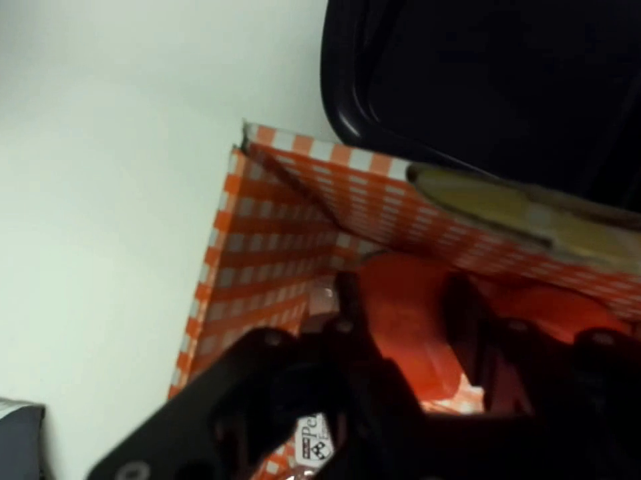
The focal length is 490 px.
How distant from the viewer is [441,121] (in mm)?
214

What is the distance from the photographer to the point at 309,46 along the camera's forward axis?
8.79 inches

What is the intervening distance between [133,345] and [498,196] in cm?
20.8

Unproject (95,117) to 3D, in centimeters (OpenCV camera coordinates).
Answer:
(-11.3, -6.2, 24.5)

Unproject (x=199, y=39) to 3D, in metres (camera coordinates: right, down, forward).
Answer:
(-0.057, -0.096, 0.232)

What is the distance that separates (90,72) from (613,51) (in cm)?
23.7

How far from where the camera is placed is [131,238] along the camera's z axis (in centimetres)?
24.6

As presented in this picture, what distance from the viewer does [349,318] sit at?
0.131 meters

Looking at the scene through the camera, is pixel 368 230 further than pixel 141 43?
No

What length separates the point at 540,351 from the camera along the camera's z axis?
0.114 m

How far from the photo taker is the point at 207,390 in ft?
0.328

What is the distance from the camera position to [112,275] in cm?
24.9

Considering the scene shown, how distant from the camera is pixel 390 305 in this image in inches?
6.30

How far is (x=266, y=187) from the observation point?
0.149 m

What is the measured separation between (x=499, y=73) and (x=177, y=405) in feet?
0.604

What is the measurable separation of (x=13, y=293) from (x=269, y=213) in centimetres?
18.6

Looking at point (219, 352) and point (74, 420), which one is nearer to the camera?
point (219, 352)

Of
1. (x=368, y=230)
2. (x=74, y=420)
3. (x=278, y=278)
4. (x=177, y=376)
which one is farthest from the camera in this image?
(x=74, y=420)

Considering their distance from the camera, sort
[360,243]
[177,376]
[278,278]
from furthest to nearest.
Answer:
1. [360,243]
2. [278,278]
3. [177,376]

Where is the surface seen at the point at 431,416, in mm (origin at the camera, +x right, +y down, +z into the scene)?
(20, 31, 88)

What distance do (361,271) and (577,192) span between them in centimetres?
10.2

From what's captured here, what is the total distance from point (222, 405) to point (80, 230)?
19.1cm

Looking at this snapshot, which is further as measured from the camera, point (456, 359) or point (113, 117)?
point (113, 117)
